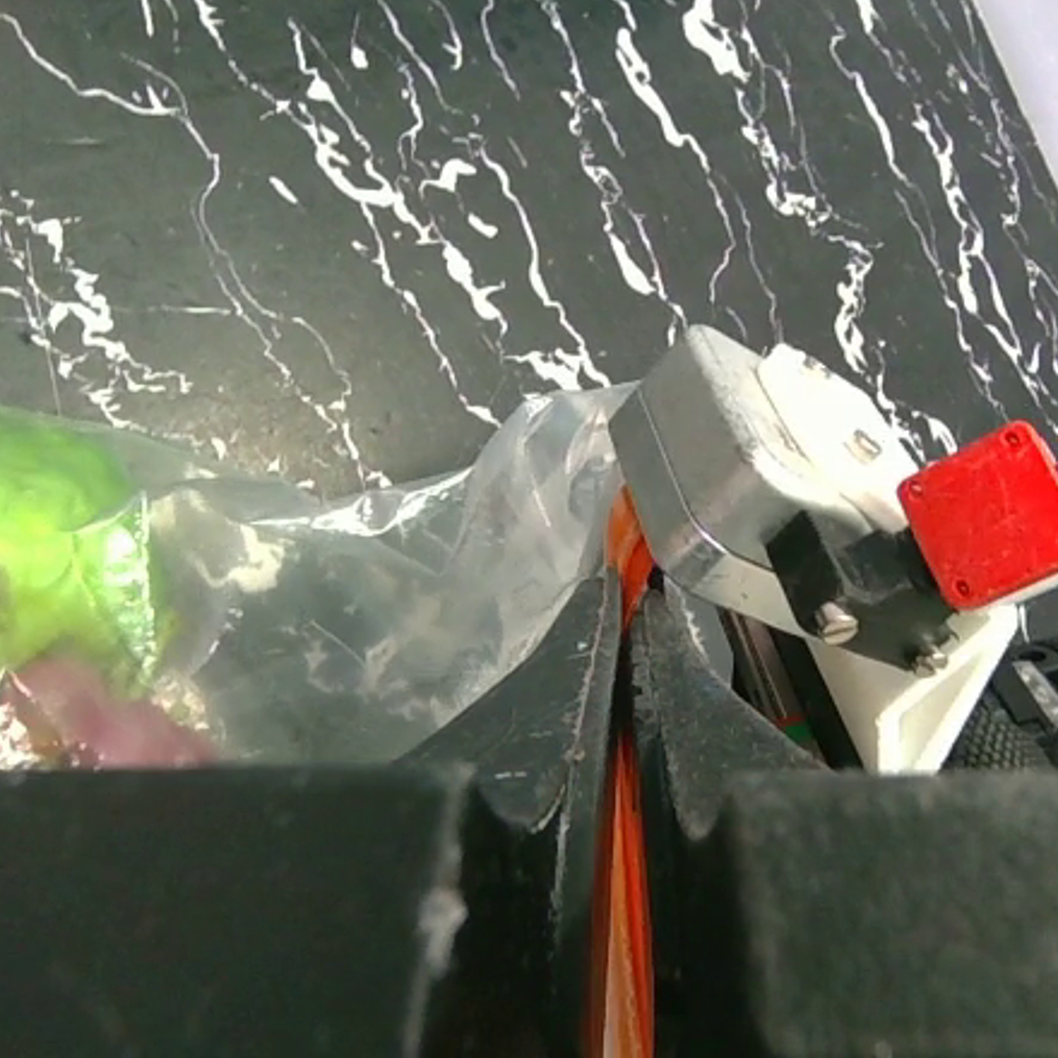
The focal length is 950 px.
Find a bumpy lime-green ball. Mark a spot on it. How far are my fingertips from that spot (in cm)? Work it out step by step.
Where the fingertips would meet: at (623, 607), depth ≈ 14.9 cm
Bumpy lime-green ball: at (13, 515), depth ≈ 23.2 cm
Ahead = object depth − fingertip depth = 23.2 − 14.9 = 8.3 cm
Right of the fingertips ≈ -15.3 cm
Down from the fingertips ≈ -1.2 cm
Distance = √(ahead² + right² + down²) = √(8.3² + (-15.3)² + (-1.2)²) = 17.4 cm
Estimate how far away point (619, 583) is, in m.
0.140
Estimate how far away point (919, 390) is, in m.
0.466
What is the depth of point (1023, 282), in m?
0.540
